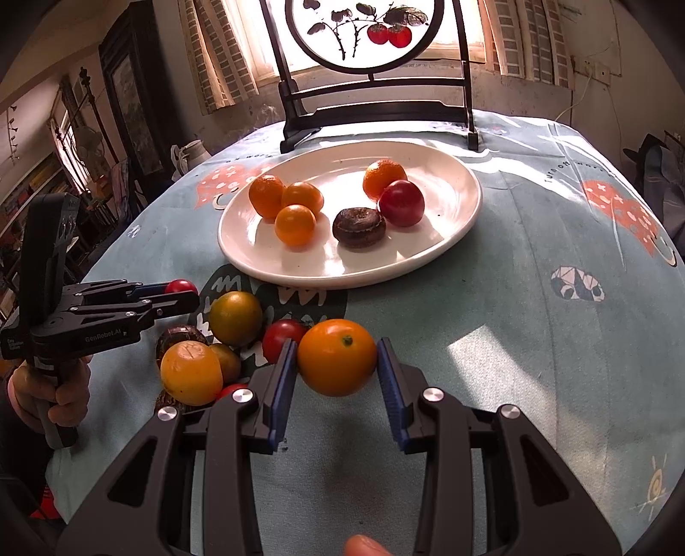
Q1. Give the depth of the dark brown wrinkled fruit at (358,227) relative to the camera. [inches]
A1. 7.7 inches.

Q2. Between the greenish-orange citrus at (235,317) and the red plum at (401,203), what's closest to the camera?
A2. The greenish-orange citrus.

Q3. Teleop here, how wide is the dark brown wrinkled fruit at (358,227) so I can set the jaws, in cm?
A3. 4.2 centimetres.

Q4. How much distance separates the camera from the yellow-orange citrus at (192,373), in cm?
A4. 11.6 centimetres.

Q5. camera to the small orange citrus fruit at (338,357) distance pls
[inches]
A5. 4.1 inches.

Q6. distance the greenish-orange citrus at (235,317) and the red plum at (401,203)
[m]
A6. 0.147 metres.

